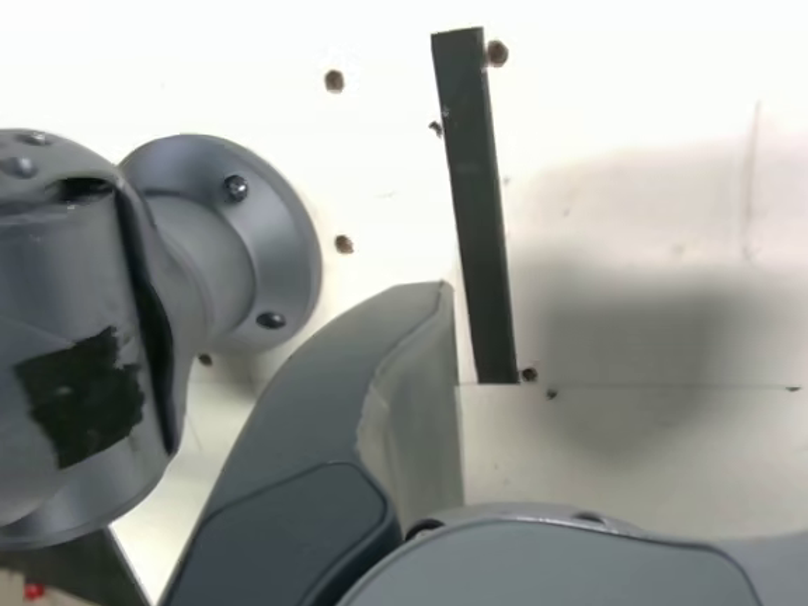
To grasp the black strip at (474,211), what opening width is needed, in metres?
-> 0.019 metres
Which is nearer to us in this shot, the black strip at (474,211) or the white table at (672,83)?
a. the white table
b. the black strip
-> a
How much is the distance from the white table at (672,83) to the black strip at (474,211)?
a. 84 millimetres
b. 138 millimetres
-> a
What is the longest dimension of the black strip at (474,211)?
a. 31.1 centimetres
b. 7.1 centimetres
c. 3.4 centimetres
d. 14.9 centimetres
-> d
